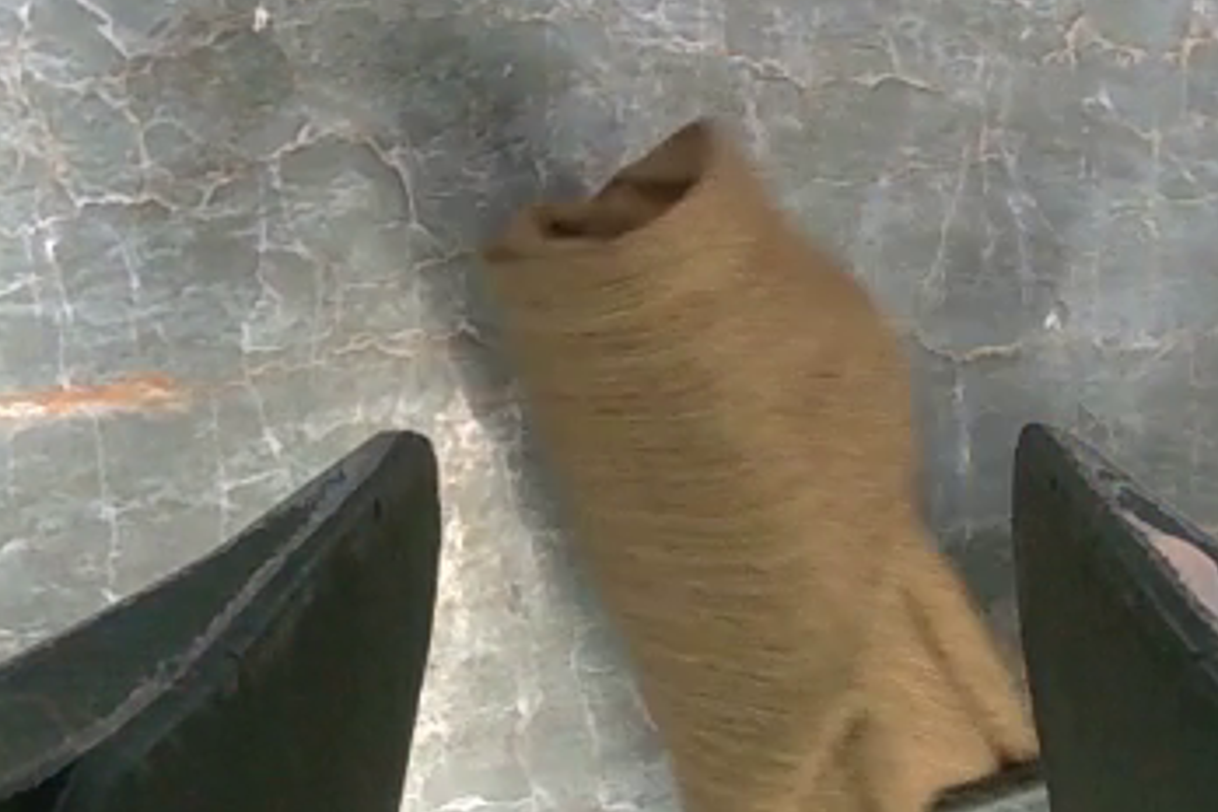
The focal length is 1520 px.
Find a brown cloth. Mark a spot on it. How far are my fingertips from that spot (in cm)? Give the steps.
Where the fingertips would meet: at (718, 468), depth ≈ 14.9 cm
Brown cloth: at (698, 341), depth ≈ 20.8 cm
Ahead = object depth - fingertip depth = 20.8 - 14.9 = 5.9 cm
Right of the fingertips ≈ -0.4 cm
Down from the fingertips ≈ -1.0 cm
Distance = √(ahead² + right² + down²) = √(5.9² + (-0.4)² + (-1.0)²) = 6.0 cm
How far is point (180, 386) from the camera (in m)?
0.254
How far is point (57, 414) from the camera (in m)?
0.246
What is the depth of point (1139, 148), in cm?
33.2
